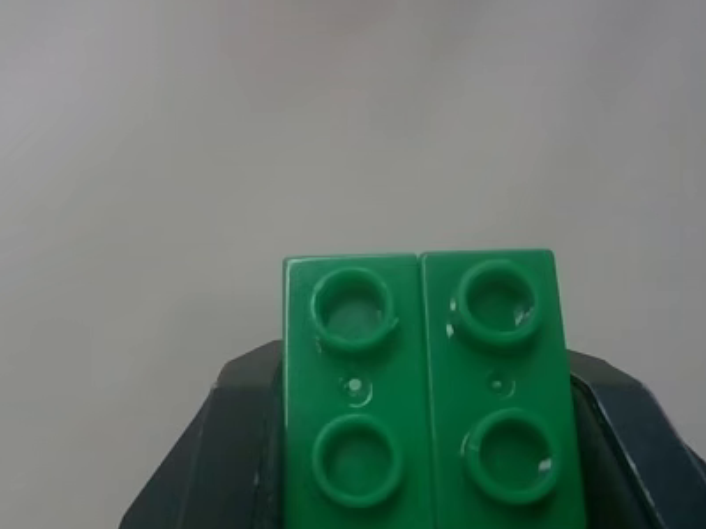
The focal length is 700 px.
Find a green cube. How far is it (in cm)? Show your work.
Location: (503, 434)
Edges: (430, 397), (569, 390)
Span in pixels = √((569 - 430)² + (397 - 390)²) = 139 px
Actual span ≈ 1.6 cm
Distance from the camera = focal length × actual span / span in pixels = 700 × 1.6 / 139 = 8.1 cm
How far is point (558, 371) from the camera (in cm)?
7.8
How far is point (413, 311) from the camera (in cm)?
8.2
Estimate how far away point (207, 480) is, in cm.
6.6
